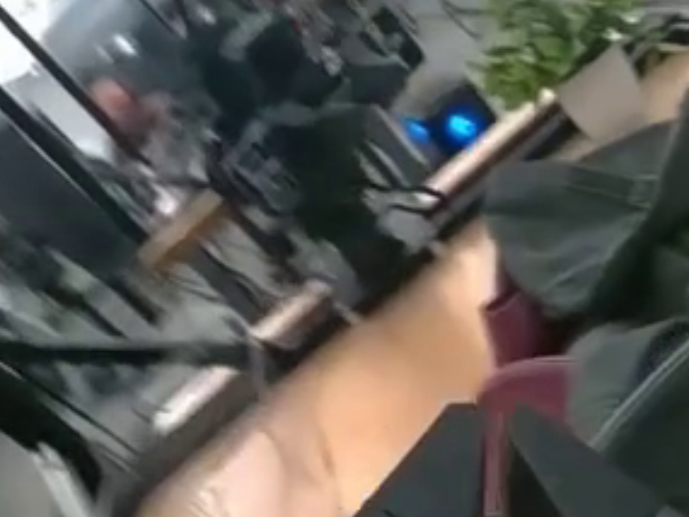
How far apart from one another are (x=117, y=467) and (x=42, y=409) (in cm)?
10.0

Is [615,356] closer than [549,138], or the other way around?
[615,356]

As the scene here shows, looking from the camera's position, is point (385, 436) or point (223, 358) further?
point (223, 358)

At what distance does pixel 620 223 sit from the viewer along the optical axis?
1.668ft

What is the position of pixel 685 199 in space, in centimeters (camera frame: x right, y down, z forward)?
(17.8, -3.1, 39.6)

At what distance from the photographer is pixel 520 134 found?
2.653 feet

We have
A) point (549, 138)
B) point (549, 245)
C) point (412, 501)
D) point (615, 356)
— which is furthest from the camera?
point (549, 138)

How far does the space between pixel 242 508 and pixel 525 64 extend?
1.566 ft

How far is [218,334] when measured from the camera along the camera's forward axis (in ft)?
2.732

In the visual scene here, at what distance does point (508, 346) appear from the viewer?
46.8cm

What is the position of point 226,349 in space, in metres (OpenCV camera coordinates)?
(-0.122, 0.096, 0.830)

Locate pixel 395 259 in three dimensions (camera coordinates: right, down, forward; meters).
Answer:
(0.052, 0.002, 0.779)

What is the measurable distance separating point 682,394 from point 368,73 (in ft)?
1.345

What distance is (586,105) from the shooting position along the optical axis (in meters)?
0.710

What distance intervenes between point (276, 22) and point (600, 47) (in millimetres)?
304

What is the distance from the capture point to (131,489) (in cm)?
82.7

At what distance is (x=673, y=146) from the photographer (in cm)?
39.6

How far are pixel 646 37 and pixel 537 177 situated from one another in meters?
0.310

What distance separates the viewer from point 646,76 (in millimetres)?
743

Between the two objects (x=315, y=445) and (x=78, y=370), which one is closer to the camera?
(x=315, y=445)

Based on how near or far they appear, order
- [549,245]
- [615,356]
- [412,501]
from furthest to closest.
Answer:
[549,245] → [615,356] → [412,501]

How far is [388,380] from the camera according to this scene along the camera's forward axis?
622mm

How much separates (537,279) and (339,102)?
0.222 m
